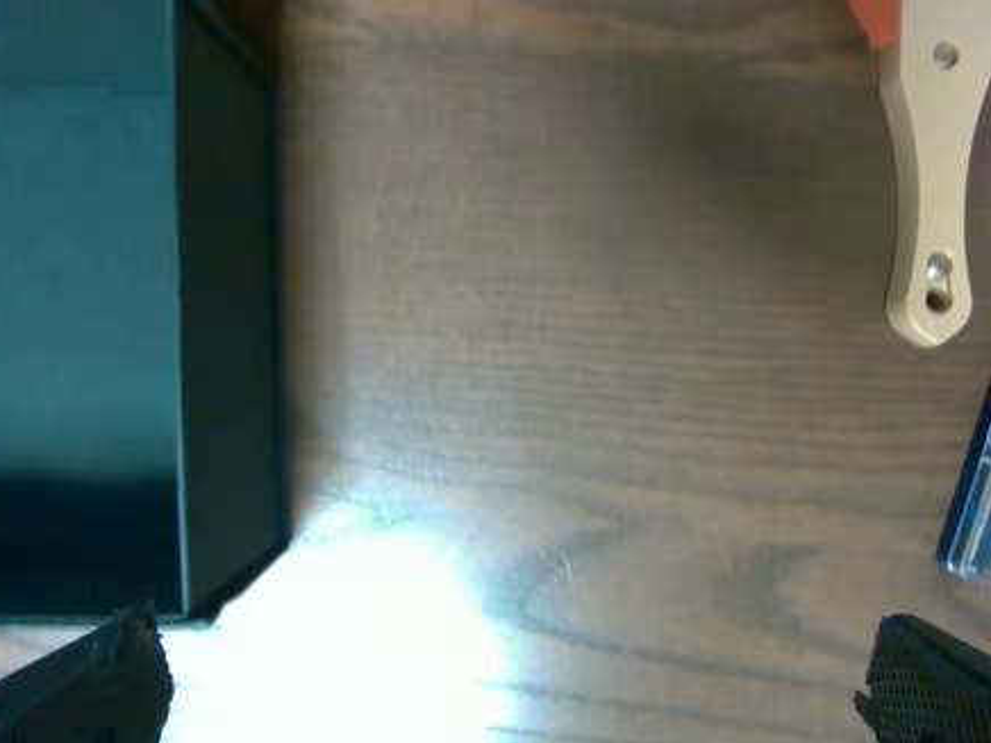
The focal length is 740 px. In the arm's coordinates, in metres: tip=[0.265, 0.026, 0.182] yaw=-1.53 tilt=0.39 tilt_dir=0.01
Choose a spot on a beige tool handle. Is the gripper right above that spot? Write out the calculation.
Beige tool handle: pixel (939, 57)
Spot straight below the gripper: (507, 477)
Gap right in the image ≈ 0.156 m
Gap up in the image ≈ 0.157 m
Image right, in the arm's axes = (cos(yaw), sin(yaw)) = (cos(-1.53), sin(-1.53)) = (0.041, -0.999)
Image up, in the arm's axes = (-sin(yaw), cos(yaw)) = (0.999, 0.041)
Move = gap right * image right + gap up * image up = 0.156 * (0.041, -0.999) + 0.157 * (0.999, 0.041) = (0.163, -0.149) m
Goal = tip + move = (0.265, 0.026) + (0.163, -0.149) = (0.428, -0.123) m
Distance to move = sqrt(0.163^2 + (-0.149)^2) = 0.221 m
Lined up (within 0.02 m)? 0.221 >= 0.02, so no
